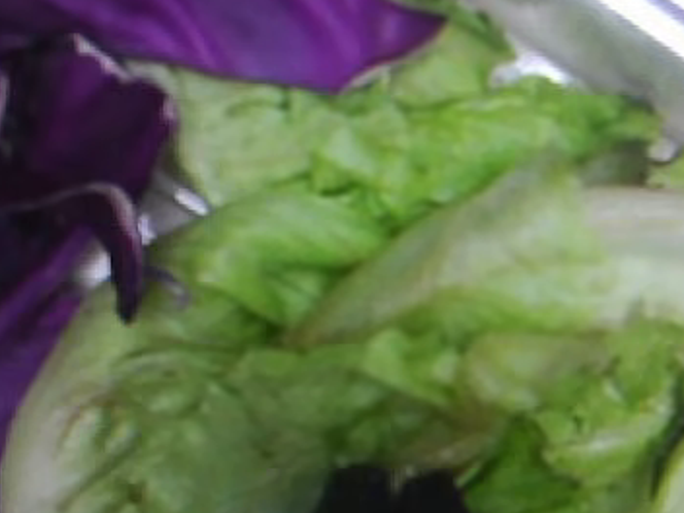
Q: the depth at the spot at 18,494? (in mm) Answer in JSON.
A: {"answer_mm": 138}
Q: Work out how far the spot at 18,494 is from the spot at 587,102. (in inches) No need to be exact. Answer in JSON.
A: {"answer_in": 4}
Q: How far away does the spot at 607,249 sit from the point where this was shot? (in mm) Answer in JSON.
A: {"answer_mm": 112}
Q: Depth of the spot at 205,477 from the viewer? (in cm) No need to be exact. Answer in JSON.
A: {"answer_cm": 13}
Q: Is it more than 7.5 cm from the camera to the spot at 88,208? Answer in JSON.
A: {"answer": true}
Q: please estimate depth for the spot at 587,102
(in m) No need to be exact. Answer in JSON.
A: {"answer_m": 0.12}
